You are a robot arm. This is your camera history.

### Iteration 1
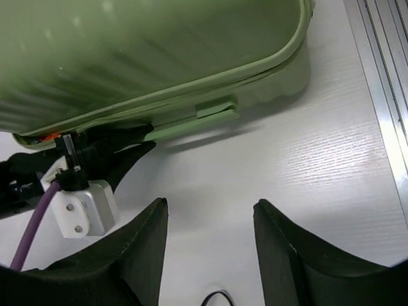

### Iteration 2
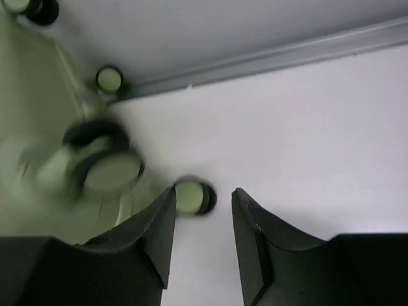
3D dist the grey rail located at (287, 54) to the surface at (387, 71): 144 mm.
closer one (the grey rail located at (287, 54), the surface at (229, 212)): The surface at (229, 212).
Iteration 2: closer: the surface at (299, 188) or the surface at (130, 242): The surface at (130, 242).
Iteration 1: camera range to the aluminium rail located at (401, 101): 345 mm.
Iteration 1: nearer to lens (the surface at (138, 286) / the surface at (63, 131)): The surface at (138, 286).
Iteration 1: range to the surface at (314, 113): 383 mm.
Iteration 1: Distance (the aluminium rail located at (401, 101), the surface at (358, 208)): 132 mm.
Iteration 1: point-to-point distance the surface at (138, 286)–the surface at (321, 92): 353 mm.
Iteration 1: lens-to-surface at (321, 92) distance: 381 mm.
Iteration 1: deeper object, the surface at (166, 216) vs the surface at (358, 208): The surface at (358, 208).
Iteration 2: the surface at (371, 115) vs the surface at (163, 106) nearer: The surface at (371, 115).
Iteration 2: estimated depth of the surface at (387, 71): 324 mm.
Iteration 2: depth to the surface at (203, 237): 355 mm.
